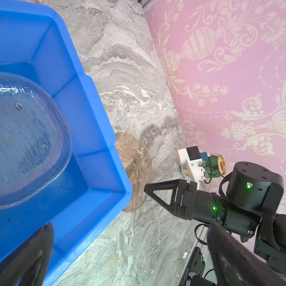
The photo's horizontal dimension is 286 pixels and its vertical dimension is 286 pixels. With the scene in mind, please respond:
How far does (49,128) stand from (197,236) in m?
0.543

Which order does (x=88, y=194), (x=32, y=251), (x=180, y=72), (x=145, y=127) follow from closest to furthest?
(x=32, y=251)
(x=88, y=194)
(x=145, y=127)
(x=180, y=72)

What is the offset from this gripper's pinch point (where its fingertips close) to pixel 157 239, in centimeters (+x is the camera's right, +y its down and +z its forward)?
(4.2, 17.1, 30.4)

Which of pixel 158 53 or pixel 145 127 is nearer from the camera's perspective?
pixel 145 127

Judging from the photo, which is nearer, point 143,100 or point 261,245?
point 261,245

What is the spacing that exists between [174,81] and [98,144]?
46.7cm

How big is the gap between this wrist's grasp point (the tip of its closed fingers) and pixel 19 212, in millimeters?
188

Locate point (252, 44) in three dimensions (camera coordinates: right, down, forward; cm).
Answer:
(28.7, -24.5, 44.6)

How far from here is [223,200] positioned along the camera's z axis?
1.038 feet

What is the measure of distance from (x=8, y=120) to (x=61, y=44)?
116 millimetres

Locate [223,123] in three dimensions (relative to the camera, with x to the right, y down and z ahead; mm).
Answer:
(267, -61, 558)

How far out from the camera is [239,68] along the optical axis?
0.479 metres

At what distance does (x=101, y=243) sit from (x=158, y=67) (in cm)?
47.6

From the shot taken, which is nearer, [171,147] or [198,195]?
[198,195]

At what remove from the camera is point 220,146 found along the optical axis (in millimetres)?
593

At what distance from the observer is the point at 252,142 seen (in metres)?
0.536

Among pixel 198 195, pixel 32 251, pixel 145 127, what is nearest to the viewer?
pixel 32 251

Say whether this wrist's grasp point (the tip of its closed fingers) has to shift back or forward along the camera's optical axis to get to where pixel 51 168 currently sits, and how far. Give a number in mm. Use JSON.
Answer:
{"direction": "forward", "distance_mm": 119}

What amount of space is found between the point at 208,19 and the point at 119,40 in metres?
0.275

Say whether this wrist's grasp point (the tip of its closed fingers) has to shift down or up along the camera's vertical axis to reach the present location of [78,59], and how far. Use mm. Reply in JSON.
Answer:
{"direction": "up", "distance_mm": 146}

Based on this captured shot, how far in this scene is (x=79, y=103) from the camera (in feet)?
0.671

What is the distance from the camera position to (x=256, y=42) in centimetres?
44.1

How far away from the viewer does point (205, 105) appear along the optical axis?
0.568 meters

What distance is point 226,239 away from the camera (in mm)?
81

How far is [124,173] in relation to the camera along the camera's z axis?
221 millimetres

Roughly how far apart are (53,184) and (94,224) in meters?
0.099

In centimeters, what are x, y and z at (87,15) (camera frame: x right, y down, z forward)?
(-12.0, -25.6, 33.3)
